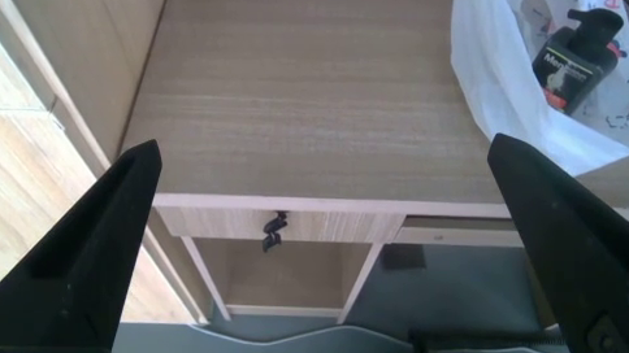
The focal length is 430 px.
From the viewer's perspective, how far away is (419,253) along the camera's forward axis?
1206mm

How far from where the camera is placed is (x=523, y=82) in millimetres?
409

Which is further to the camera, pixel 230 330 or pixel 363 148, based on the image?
pixel 230 330

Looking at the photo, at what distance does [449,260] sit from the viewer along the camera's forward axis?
1197mm

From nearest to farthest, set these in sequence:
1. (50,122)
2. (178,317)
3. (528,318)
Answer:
1. (50,122)
2. (178,317)
3. (528,318)

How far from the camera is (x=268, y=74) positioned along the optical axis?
0.529 metres

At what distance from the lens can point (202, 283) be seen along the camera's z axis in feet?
3.029

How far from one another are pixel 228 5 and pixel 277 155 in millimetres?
266

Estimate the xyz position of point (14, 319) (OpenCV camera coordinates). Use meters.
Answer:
(-0.051, 0.024, 0.069)

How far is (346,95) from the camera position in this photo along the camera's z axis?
51.9 cm

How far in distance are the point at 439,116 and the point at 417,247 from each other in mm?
762

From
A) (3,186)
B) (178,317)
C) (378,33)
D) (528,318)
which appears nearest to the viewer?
(3,186)

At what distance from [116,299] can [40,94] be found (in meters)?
0.299

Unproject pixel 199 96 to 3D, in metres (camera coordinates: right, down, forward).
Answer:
(-0.137, -0.095, 0.502)

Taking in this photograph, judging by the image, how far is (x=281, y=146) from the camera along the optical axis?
47.2 centimetres

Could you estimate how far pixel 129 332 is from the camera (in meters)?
1.021

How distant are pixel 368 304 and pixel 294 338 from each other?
20.8cm

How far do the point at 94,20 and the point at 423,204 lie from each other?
0.371 metres

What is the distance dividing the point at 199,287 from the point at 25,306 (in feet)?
2.889

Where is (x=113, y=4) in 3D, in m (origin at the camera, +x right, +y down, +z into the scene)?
(-0.209, -0.179, 0.427)

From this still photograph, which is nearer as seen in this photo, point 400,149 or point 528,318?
point 400,149

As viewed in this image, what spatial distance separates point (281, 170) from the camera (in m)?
0.455

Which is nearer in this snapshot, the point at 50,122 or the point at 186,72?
the point at 50,122
